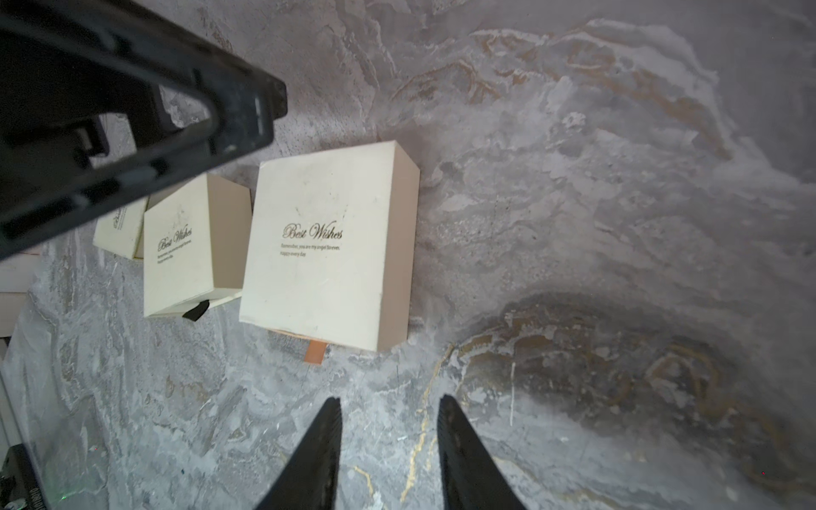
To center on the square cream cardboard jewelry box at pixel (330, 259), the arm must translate left.
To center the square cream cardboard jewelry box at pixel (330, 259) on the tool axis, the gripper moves 0.03 m to the left and 0.02 m up.
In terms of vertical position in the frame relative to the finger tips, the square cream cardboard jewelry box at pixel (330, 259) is further up.
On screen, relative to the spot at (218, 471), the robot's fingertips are higher.
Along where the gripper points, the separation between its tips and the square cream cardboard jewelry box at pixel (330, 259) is 0.06 m.
